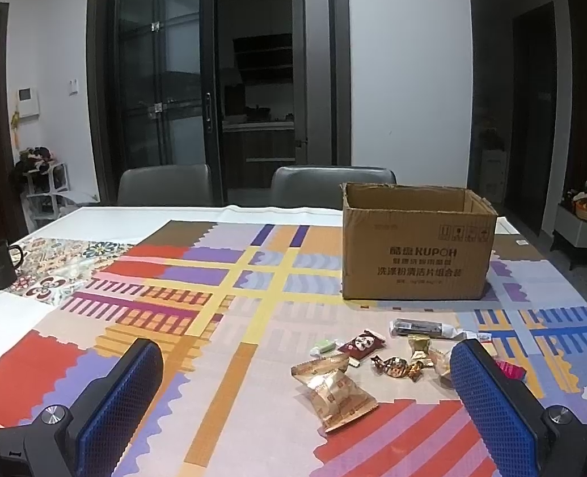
> Estimate, in the real 3D scene, the distance from the spot at pixel [408, 279] to the spot at pixel [456, 109].
They're about 1.295 metres apart.
> Estimate, in the real 3D scene, the distance from the spot at pixel [82, 58] to the spot at pixel [507, 292].
They're about 2.373 metres apart.
> Estimate, in the real 3D scene, the distance from the spot at pixel [513, 251] to the spot at pixel [273, 393].
They're about 0.613 metres apart.
> From where the camera stands, is the spot at pixel [521, 40] or the spot at pixel [408, 279] closer?
Going with the spot at pixel [408, 279].
> What's nearer the camera in this picture, the spot at pixel [456, 109] or the spot at pixel [273, 393]?
I'd say the spot at pixel [273, 393].
> Is the spot at pixel [507, 292] set back farther from the camera than the spot at pixel [82, 58]?
No.
